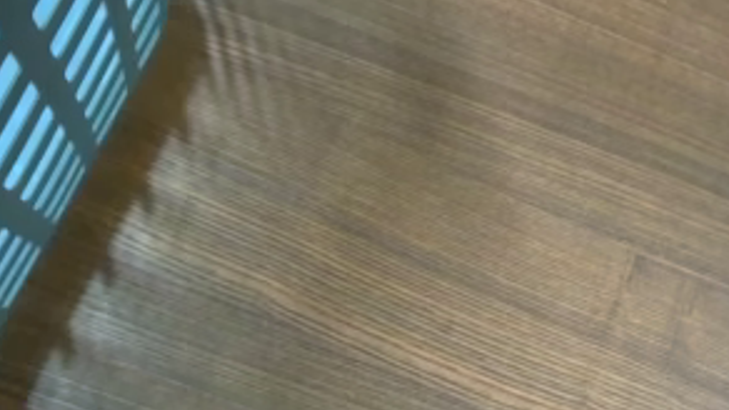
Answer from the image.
How far does the point at (450, 378) lie from the point of view of this shot? (Unit: centimetres)

38.5cm

What's the camera's distance to the point at (128, 161)? (Unit: centimetres)

38.6cm

Let me know the depth of the point at (128, 31). (Unit: centimetres)

30.9cm

I need to know: is the point at (98, 156) over 90cm from the camera? Return a boolean.

False

In this image, which is closer: the point at (96, 106) or the point at (727, 346)?

The point at (96, 106)

Estimate the camera's range to the point at (617, 171). (Unit: centimetres)

41.3cm

Give an estimate of the distance between the point at (617, 171) and the point at (96, 106). (Unit: centimetres)

25.5cm

